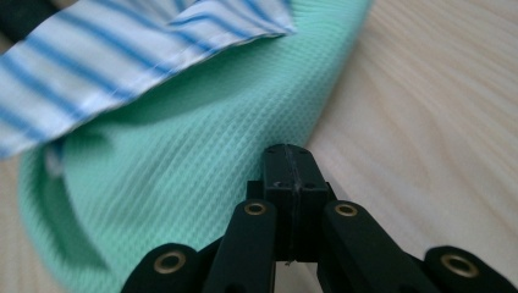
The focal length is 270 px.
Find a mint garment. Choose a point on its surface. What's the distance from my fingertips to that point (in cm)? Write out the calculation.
Where the fingertips would meet: pixel (279, 161), depth ≈ 11.2 cm
Mint garment: pixel (163, 159), depth ≈ 8.6 cm
Forward = object depth − fingertip depth = 8.6 − 11.2 = -2.6 cm
Right of the fingertips ≈ -4.0 cm
Down from the fingertips ≈ -0.2 cm
Straight-line distance = √(forward² + right² + down²) = √((-2.6)² + (-4.0)² + (-0.2)²) = 4.8 cm
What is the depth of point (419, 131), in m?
0.12
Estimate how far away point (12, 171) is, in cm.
12.9
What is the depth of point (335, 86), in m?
0.14
